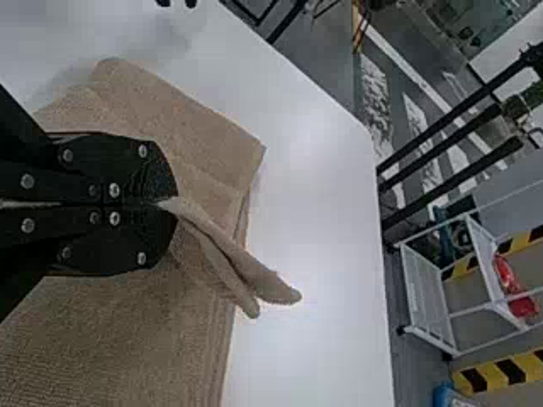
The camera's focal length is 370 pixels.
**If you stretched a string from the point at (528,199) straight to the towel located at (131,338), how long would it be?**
94.8 in

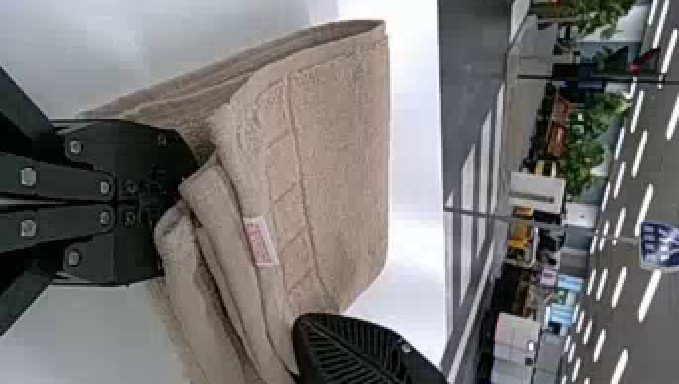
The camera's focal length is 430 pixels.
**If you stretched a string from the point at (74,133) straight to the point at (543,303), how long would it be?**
380.3 in

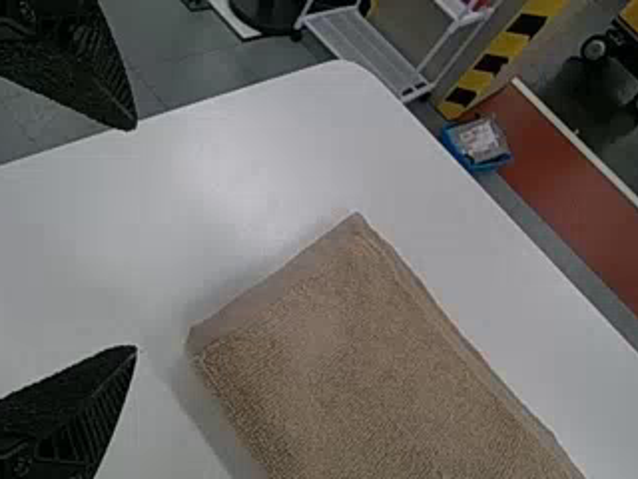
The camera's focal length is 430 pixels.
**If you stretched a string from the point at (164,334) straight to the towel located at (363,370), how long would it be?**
4.7 in

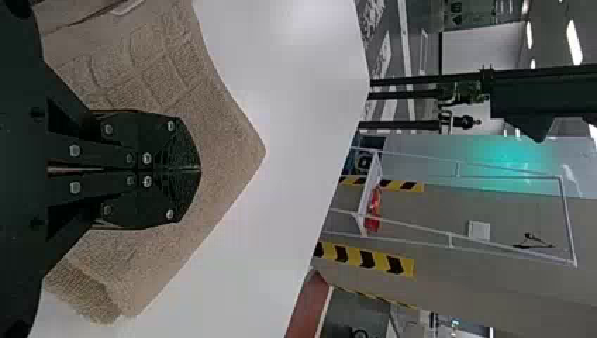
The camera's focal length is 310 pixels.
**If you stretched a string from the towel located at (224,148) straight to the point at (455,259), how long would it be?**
80.8 in

